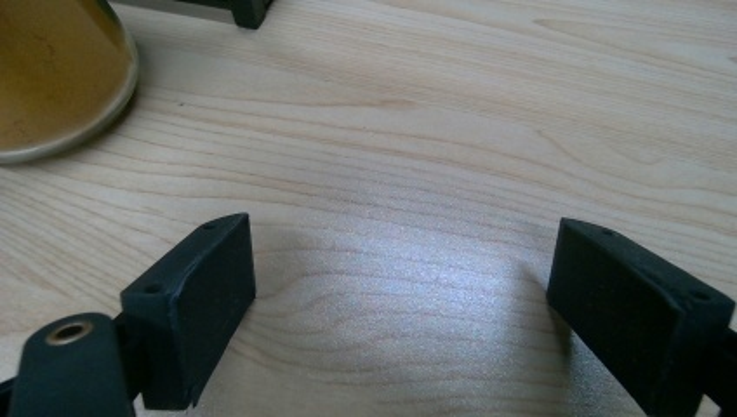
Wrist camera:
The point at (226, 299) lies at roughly 0.071m from the camera.
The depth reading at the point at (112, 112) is 0.119m.
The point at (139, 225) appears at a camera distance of 0.106m.
